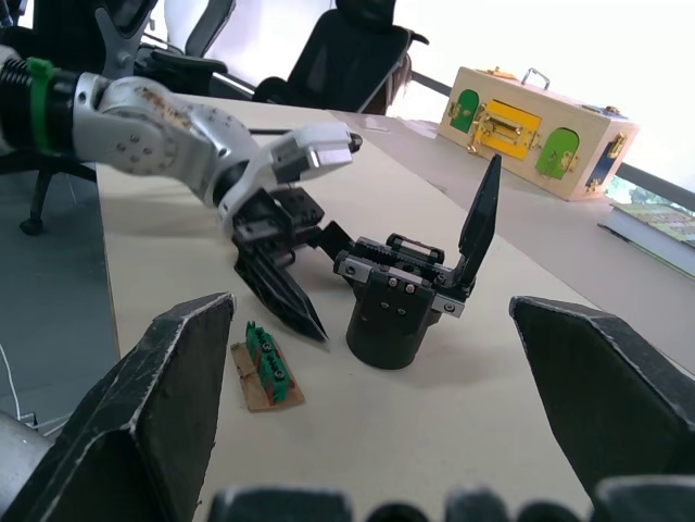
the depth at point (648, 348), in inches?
2.7 in.

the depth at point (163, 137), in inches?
11.6 in.

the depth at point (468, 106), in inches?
31.6 in.

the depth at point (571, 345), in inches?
3.2 in.

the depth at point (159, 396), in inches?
2.5 in.

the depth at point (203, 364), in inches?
3.2 in.

